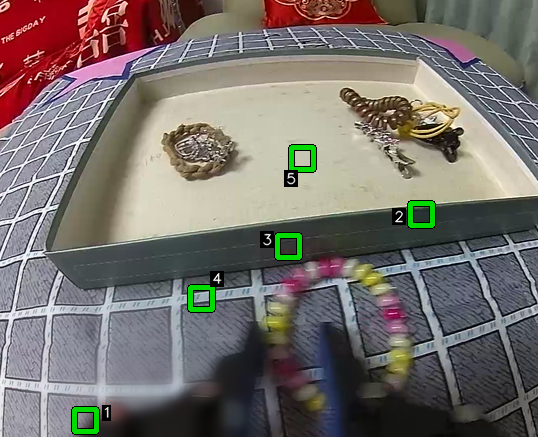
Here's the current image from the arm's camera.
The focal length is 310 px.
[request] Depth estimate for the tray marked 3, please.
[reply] Approximately 13.3 cm.
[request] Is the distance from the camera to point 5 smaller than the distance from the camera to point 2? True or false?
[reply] False.
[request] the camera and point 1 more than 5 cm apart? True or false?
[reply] True.
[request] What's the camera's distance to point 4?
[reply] Approximately 13.8 cm.
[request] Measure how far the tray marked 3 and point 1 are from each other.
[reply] Approximately 12.6 cm.
